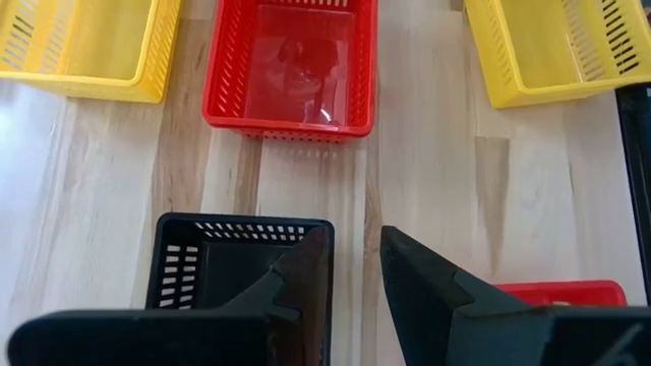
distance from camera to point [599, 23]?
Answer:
29.1 cm
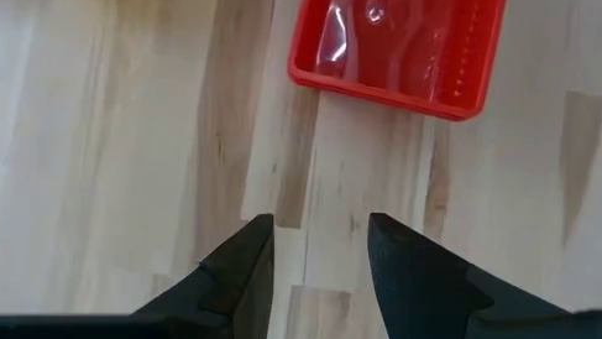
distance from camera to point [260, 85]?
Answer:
30.0 cm
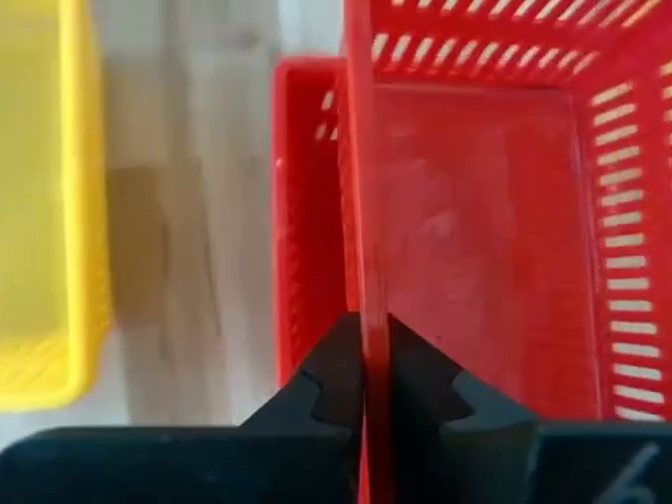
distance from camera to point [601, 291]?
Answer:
18.8 cm
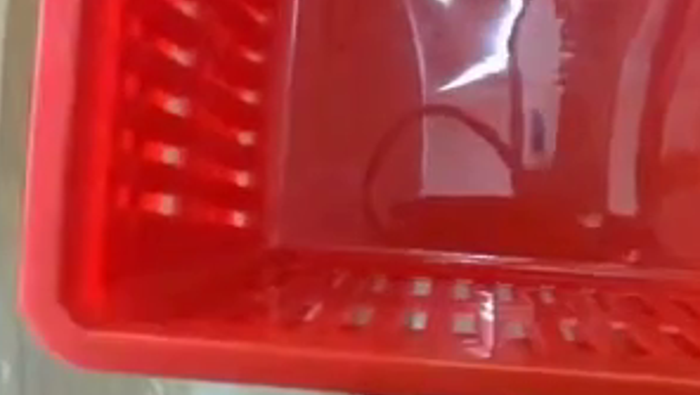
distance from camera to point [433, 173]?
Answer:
15.3 cm
